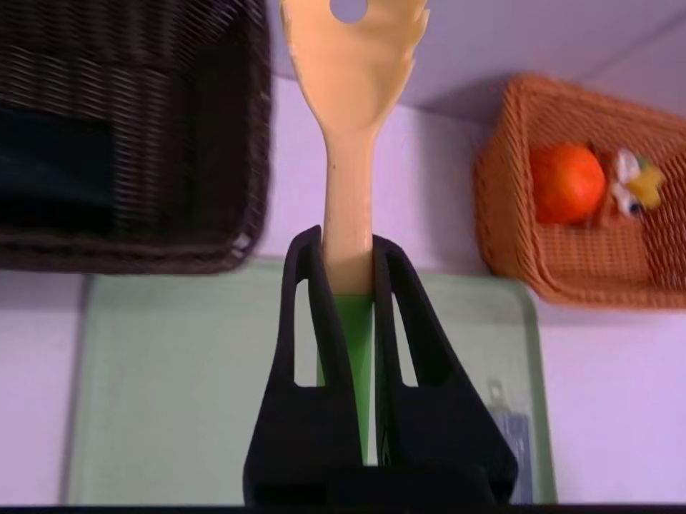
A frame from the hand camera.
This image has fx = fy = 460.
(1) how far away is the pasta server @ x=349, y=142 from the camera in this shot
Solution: around 12.3 cm
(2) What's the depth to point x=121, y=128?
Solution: around 32.1 cm
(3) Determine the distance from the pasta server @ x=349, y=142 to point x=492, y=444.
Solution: around 8.0 cm
